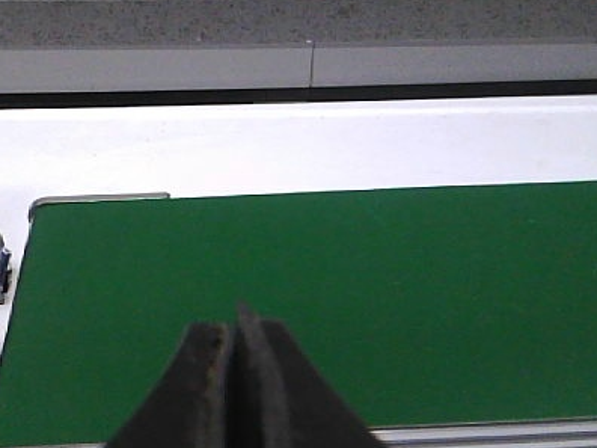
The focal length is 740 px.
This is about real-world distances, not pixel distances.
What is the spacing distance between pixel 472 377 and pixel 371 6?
30.8cm

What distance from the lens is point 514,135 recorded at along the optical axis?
582mm

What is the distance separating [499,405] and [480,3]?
0.328 m

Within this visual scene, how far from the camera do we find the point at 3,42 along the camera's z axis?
1.775 ft

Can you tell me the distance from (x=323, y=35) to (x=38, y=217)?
269mm

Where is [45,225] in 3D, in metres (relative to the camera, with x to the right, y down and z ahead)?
(-0.139, 0.001, 0.397)

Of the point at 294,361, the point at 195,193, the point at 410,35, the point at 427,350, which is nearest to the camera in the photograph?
the point at 294,361

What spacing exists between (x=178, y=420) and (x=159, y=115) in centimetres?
52.1

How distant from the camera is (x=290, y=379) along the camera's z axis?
9.2 centimetres

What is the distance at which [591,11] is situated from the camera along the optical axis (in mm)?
569

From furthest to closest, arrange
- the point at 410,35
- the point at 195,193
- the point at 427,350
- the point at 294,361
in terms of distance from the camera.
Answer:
1. the point at 410,35
2. the point at 195,193
3. the point at 427,350
4. the point at 294,361

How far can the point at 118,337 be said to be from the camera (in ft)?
1.134

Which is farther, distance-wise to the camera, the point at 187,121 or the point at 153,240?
the point at 187,121

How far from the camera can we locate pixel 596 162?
0.562 meters

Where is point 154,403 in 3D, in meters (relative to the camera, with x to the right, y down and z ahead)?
(-0.017, 0.021, 0.084)

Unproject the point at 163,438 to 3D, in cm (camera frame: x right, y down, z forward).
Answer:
(-1.4, 2.2, 7.6)

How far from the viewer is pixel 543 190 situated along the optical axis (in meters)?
0.433

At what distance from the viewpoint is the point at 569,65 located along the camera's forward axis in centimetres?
61.0

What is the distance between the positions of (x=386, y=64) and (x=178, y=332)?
0.327 metres

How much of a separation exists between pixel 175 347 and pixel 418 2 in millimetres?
332

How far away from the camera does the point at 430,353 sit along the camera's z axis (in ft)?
1.140

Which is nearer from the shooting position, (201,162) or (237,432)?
(237,432)

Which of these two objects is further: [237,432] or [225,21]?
[225,21]
